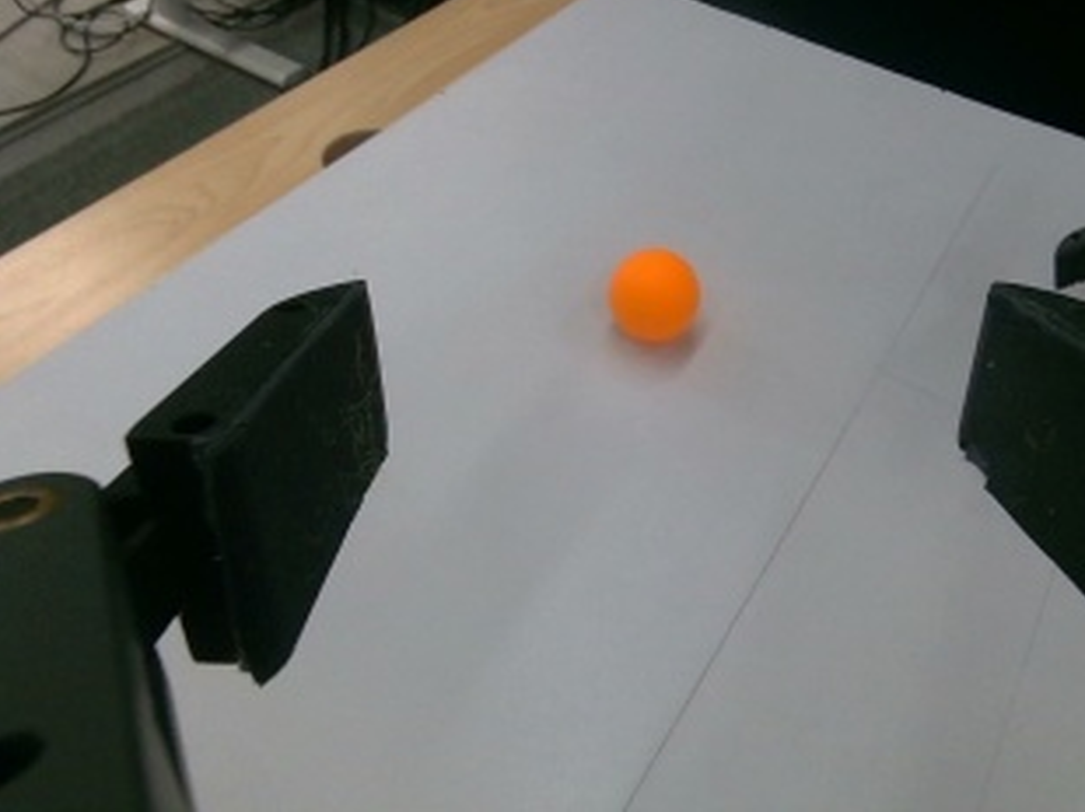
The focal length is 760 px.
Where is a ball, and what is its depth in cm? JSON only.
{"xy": [656, 295], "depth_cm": 31.6}
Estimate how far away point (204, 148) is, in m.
0.448
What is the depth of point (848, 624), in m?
0.269
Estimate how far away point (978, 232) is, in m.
0.406
